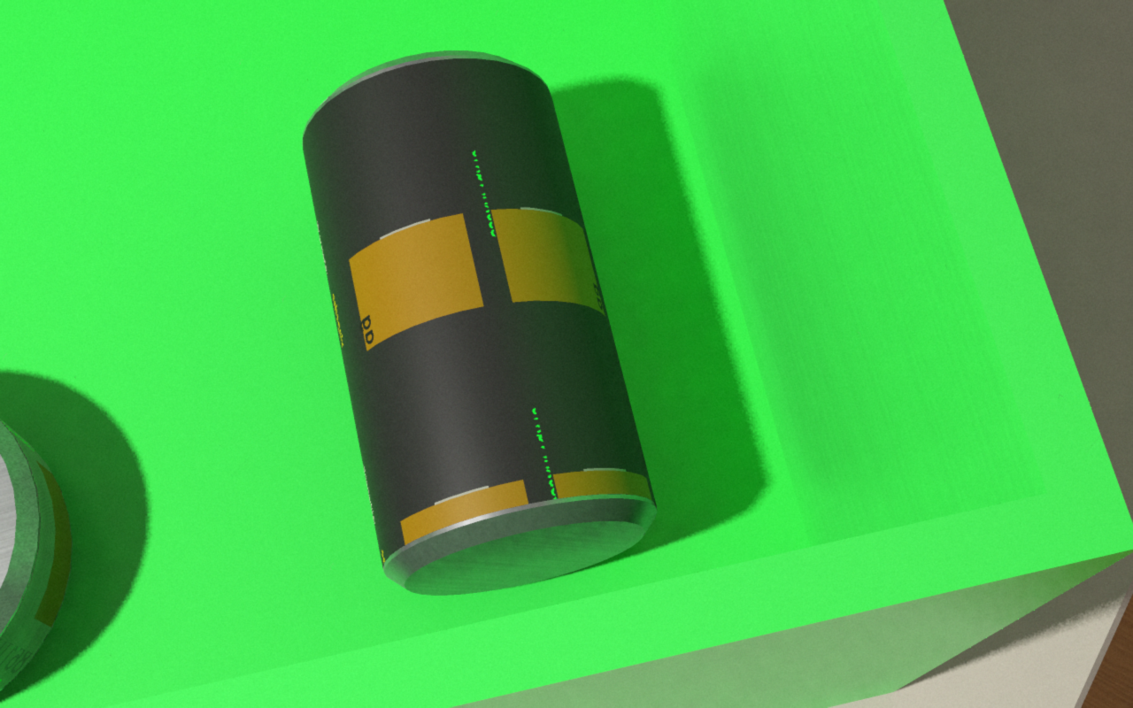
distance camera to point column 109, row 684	378 millimeters
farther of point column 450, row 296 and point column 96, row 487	point column 96, row 487
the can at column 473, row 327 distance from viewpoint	340 millimeters
